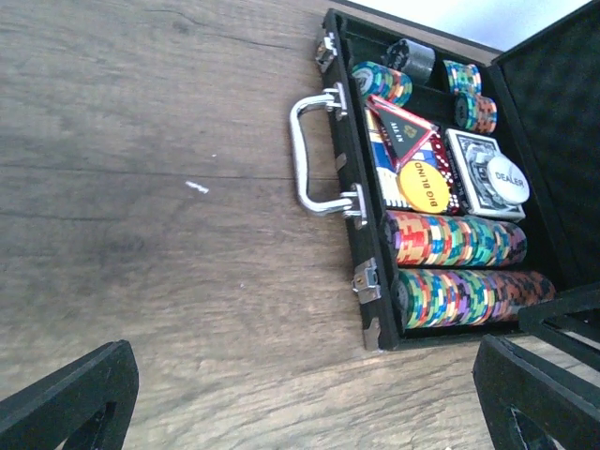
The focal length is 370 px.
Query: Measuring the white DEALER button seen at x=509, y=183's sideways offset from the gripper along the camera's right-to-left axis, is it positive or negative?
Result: negative
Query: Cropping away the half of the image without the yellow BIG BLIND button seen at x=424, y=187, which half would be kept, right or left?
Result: right
